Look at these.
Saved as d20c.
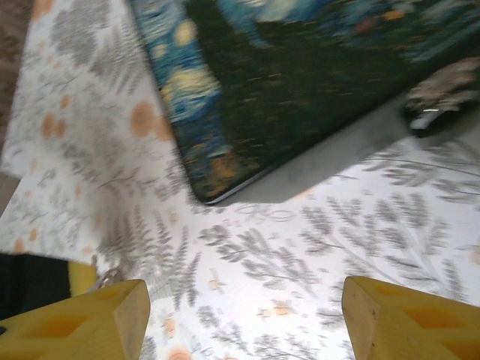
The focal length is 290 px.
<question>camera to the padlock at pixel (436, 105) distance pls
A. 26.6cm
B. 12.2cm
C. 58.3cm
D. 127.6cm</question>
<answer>B</answer>
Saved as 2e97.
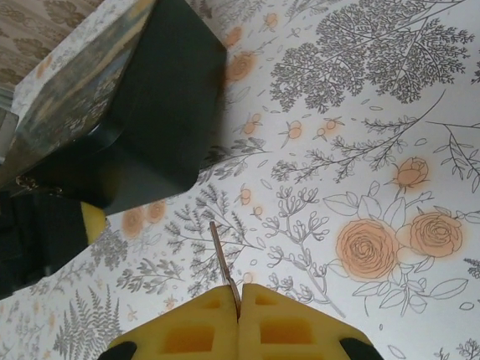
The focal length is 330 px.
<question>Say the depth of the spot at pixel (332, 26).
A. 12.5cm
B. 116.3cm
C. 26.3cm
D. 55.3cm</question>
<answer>C</answer>
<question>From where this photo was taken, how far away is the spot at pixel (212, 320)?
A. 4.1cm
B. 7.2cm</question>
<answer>B</answer>
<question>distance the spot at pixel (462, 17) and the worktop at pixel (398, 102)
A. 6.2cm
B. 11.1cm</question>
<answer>A</answer>
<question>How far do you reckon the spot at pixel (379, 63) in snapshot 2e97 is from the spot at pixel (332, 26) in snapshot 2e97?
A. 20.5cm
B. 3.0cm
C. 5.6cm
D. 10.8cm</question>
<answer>C</answer>
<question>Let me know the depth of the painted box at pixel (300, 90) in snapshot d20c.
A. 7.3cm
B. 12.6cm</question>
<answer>B</answer>
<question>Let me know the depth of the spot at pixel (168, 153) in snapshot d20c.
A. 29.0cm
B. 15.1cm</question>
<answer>A</answer>
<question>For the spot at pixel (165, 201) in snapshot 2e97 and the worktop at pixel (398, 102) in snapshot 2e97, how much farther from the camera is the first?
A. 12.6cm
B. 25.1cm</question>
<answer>A</answer>
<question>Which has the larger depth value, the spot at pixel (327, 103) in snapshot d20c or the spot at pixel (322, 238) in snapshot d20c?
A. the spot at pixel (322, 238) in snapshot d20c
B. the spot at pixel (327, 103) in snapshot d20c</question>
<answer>A</answer>
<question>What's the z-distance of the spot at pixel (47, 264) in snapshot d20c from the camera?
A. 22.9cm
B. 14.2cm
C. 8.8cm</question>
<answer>A</answer>
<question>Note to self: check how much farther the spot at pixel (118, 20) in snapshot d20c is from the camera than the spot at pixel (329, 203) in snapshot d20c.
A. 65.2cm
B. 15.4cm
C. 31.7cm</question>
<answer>B</answer>
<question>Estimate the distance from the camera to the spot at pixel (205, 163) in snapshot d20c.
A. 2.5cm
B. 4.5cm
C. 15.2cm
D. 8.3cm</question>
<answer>C</answer>
